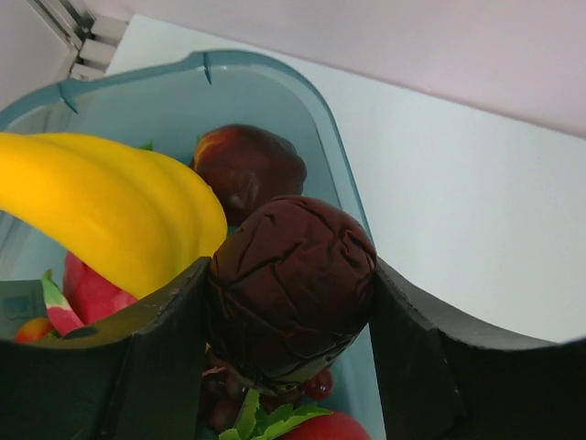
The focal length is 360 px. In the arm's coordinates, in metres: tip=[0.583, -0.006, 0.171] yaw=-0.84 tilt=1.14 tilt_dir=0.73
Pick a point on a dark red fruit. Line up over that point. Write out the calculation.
Dark red fruit: pixel (248, 165)
Going straight down, the gripper lands at: (291, 261)
Gap right in the picture ≈ -0.029 m
Gap up in the picture ≈ 0.077 m
Picture right, in the arm's axes = (cos(yaw), sin(yaw)) = (cos(-0.84), sin(-0.84)) = (0.667, -0.745)
Picture up, in the arm's axes = (-sin(yaw), cos(yaw)) = (0.745, 0.667)
Move = gap right × picture right + gap up × picture up = -0.029 × (0.667, -0.745) + 0.077 × (0.745, 0.667) = (0.038, 0.073) m
Goal = tip + move = (0.583, -0.006) + (0.038, 0.073) = (0.621, 0.067) m
Distance to move = √(0.038² + 0.073²) = 0.082 m
Lined up before moving (within 0.02 m)? 0.082 ≥ 0.02, so no
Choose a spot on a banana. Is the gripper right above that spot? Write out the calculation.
Banana: pixel (102, 206)
Going straight down, the gripper lands at: (291, 261)
Gap right in the picture ≈ -0.078 m
Gap up in the picture ≈ 0.021 m
Picture right, in the arm's axes = (cos(yaw), sin(yaw)) = (cos(-0.84), sin(-0.84)) = (0.667, -0.745)
Picture up, in the arm's axes = (-sin(yaw), cos(yaw)) = (0.745, 0.667)
Move = gap right × picture right + gap up × picture up = -0.078 × (0.667, -0.745) + 0.021 × (0.745, 0.667) = (-0.036, 0.072) m
Goal = tip + move = (0.583, -0.006) + (-0.036, 0.072) = (0.547, 0.066) m
Distance to move = √((-0.036)² + 0.072²) = 0.080 m
Lined up (within 0.02 m)? 0.080 ≥ 0.02, so no
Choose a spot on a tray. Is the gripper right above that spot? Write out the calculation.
Tray: pixel (276, 77)
Going straight down, the gripper lands at: (291, 261)
Gap right in the picture ≈ -0.010 m
Gap up in the picture ≈ 0.138 m
Picture right, in the arm's axes = (cos(yaw), sin(yaw)) = (cos(-0.84), sin(-0.84)) = (0.667, -0.745)
Picture up, in the arm's axes = (-sin(yaw), cos(yaw)) = (0.745, 0.667)
Move = gap right × picture right + gap up × picture up = -0.010 × (0.667, -0.745) + 0.138 × (0.745, 0.667) = (0.096, 0.099) m
Goal = tip + move = (0.583, -0.006) + (0.096, 0.099) = (0.679, 0.093) m
Distance to move = √(0.096² + 0.099²) = 0.138 m
Lined up (within 0.02 m)? 0.138 ≥ 0.02, so no
